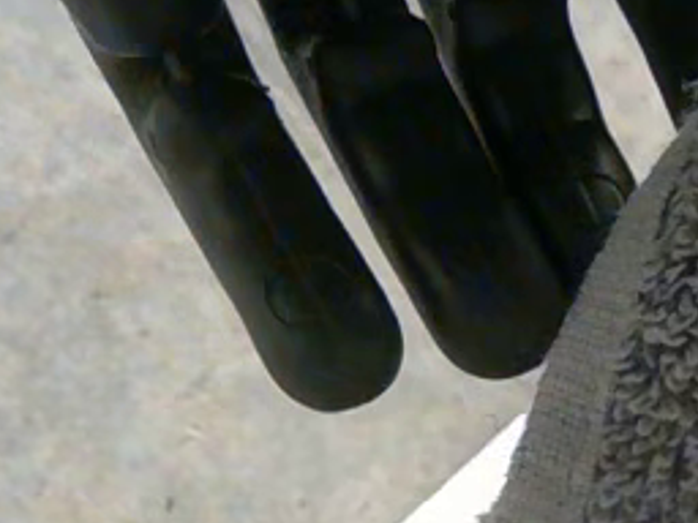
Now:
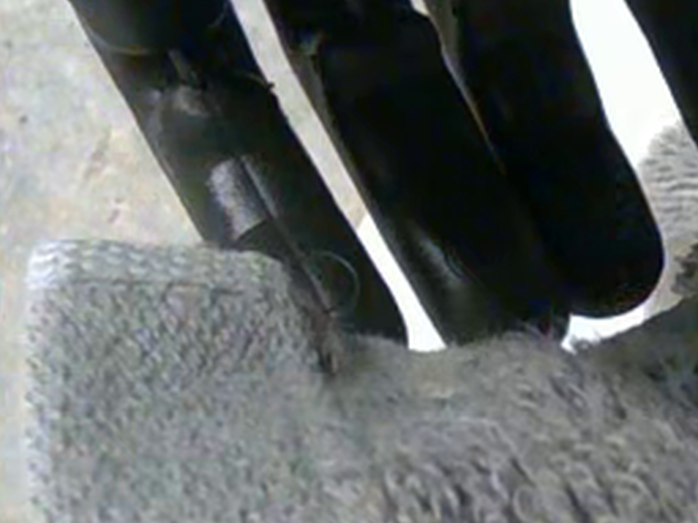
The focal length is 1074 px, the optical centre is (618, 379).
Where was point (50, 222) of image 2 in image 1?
[127, 429]
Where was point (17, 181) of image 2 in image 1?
[114, 383]
